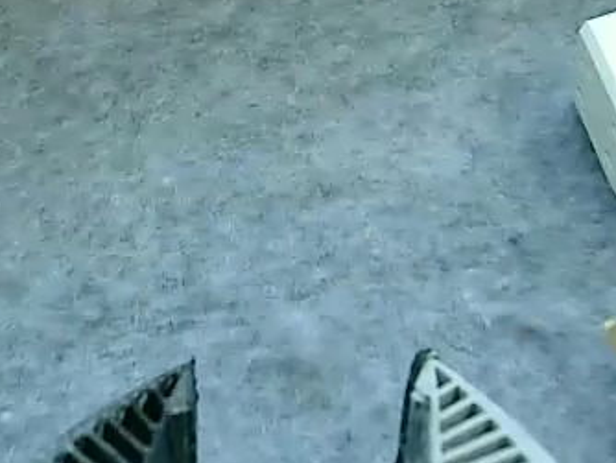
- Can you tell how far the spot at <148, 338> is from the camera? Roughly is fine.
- 22 cm
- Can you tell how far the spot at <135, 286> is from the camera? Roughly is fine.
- 23 cm
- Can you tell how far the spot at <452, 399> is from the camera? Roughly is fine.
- 12 cm
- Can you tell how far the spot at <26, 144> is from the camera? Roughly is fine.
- 28 cm
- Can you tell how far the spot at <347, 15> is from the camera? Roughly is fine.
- 28 cm
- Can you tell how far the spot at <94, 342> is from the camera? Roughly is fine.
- 23 cm
